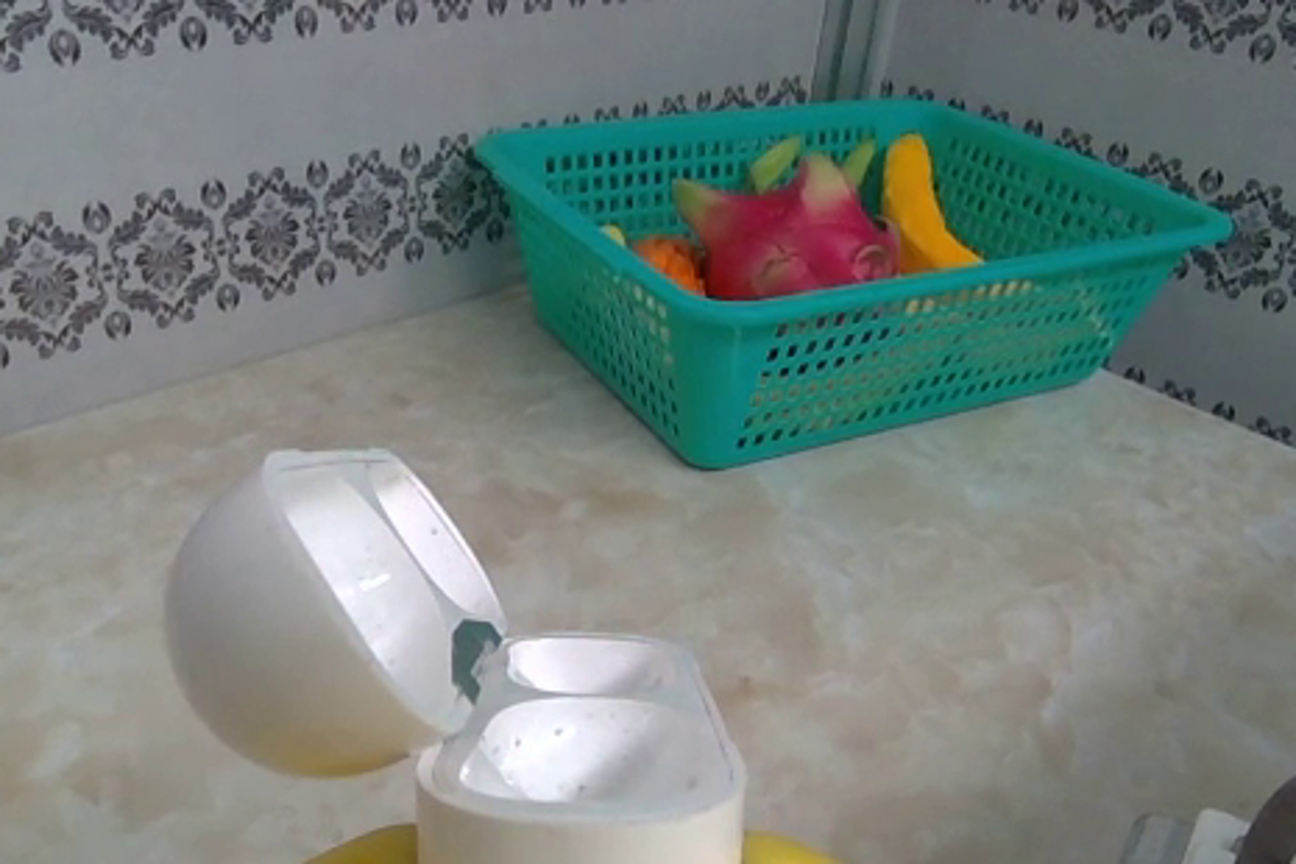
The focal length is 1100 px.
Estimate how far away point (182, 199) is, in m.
0.544
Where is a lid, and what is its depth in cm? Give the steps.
Location: (338, 617)
Endpoints: (233, 489), (418, 748)
Size in pixels = sqrt((418 - 233)^2 + (748 - 489)^2) = 318 px
True size ≈ 1.9 cm
Distance from the camera = focal length * true size / size in pixels = 1100 * 1.9 / 318 = 6.6 cm
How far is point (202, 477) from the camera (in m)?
0.515
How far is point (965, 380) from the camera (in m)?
0.577
